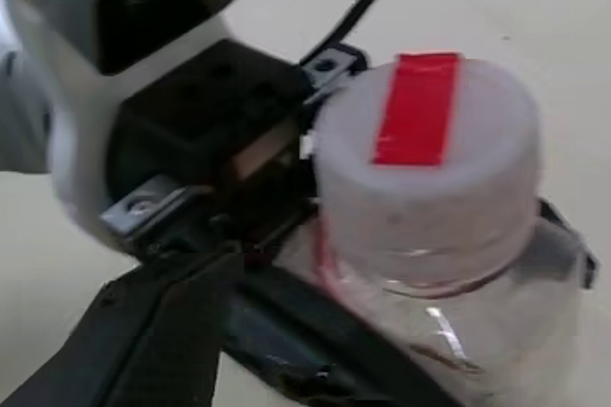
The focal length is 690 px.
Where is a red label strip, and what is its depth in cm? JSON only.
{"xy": [412, 137], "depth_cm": 11.3}
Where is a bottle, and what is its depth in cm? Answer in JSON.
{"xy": [442, 253], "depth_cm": 11.4}
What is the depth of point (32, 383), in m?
0.06
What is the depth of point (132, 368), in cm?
6.6
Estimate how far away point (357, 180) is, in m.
0.11
